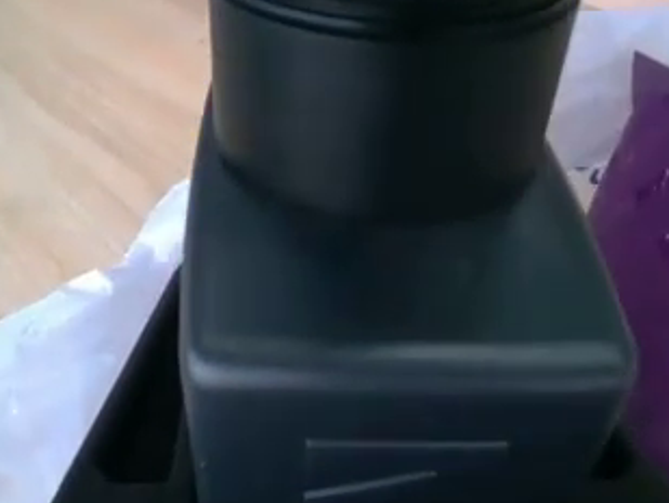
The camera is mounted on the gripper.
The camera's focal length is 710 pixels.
the point at (271, 55) depth (cm): 6.1
closer one (the point at (124, 137), the point at (230, 165)): point at (230, 165)
estimated depth of the point at (22, 196) (cm): 30.5
3D distance between the point at (271, 55) and the point at (122, 497) (cm): 4.7
line length the point at (22, 196) to the point at (369, 152) (cm): 27.9
